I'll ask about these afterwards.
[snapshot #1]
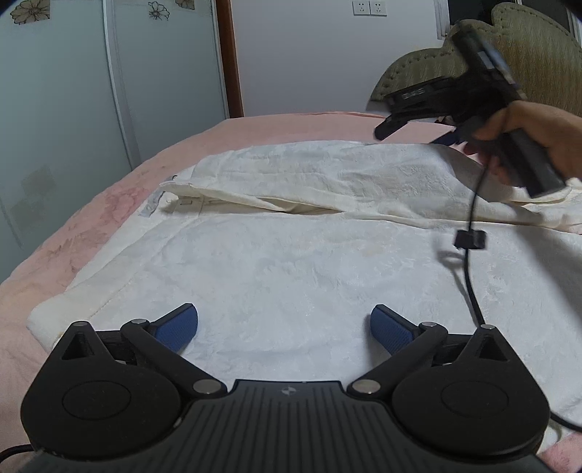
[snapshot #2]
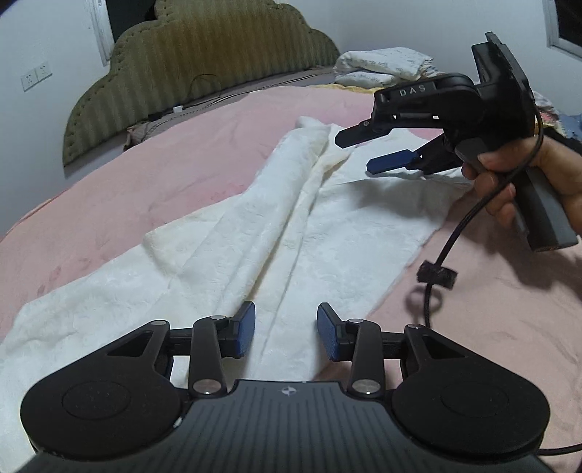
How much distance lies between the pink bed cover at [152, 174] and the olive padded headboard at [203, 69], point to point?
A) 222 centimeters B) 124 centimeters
B
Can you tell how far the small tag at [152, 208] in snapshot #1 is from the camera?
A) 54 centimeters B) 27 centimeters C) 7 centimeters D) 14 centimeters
B
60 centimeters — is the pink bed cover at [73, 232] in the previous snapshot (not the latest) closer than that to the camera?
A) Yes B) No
A
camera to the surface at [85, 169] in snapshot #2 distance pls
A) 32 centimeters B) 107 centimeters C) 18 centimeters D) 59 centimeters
B
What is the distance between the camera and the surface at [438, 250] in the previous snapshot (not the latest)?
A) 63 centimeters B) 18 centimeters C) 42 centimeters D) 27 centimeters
B
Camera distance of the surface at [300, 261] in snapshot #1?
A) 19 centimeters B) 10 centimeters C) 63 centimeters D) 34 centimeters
A
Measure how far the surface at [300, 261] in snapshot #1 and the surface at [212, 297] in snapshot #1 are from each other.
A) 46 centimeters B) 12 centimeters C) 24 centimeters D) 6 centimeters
D
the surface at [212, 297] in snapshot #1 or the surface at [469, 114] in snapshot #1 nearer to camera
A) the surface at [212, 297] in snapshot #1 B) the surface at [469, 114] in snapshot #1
A
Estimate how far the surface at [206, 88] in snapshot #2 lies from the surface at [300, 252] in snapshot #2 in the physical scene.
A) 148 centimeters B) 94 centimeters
A
